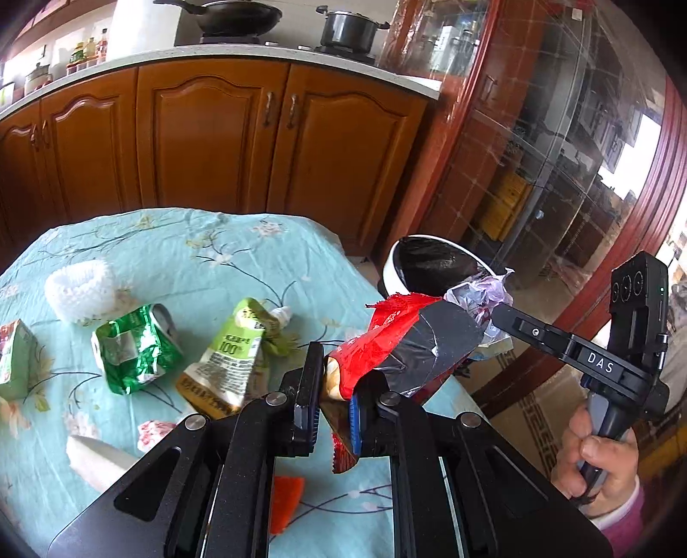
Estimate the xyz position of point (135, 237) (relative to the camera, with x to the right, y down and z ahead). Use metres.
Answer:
(-0.355, -0.082, 0.385)

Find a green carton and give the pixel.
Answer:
(15, 361)

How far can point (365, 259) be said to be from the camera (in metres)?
1.18

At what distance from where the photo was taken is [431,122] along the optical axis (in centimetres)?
77.5

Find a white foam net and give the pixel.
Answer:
(79,289)

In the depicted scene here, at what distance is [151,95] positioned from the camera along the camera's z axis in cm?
48.5

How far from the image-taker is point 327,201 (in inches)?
35.43

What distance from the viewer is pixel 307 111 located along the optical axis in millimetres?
658

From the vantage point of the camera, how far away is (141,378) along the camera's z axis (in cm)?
15.9

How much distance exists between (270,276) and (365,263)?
35.34 inches

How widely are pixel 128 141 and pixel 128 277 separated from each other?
0.65m

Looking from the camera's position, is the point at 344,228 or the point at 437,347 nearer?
the point at 437,347

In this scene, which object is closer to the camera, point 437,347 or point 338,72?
point 437,347

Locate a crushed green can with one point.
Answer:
(132, 348)

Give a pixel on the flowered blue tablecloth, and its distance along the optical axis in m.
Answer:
[193, 253], 0.309 m

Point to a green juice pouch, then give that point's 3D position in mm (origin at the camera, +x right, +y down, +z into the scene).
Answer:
[232, 361], at (-80, 64, 198)

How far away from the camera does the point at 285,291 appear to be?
30.0cm

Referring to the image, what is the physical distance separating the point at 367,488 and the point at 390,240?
3.228 ft

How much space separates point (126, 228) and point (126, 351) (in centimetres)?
35.4

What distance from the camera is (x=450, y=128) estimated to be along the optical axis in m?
0.67

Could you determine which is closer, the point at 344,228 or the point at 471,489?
the point at 471,489

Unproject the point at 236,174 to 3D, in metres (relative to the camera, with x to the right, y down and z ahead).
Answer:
(-0.297, -0.341, 0.751)
